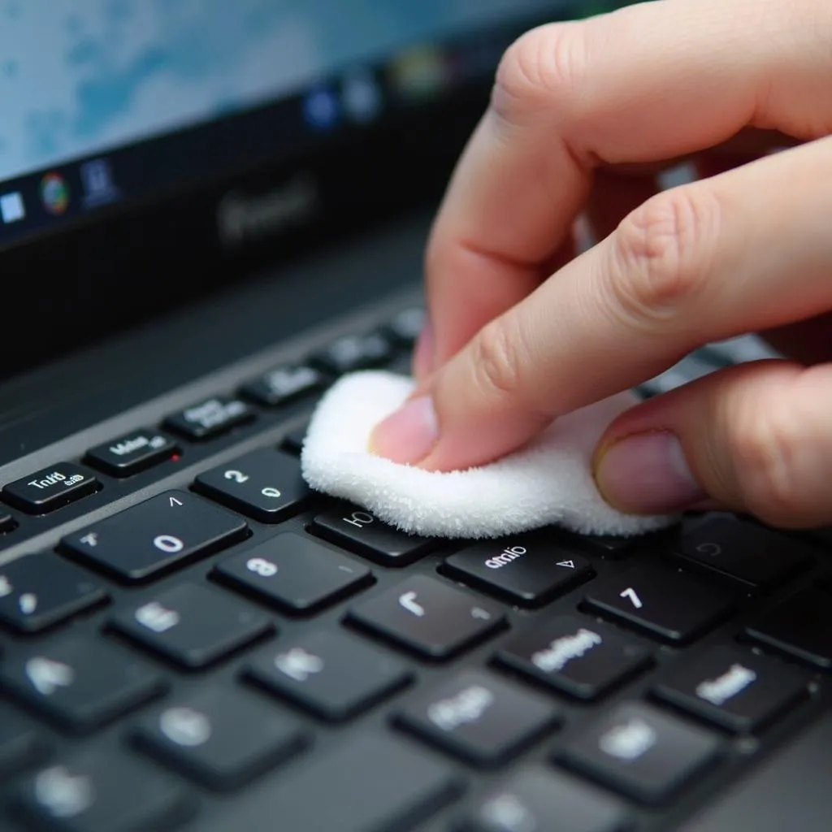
extra depth of the surface at <253, 214> over the microfiber cloth at <469, 491> - 79 mm.
the surface at <565, 592>–the microfiber cloth at <469, 491> distance - 18 mm.
the surface at <501, 673> camera distance - 211 mm.
the surface at <565, 592> depth value - 226 mm.
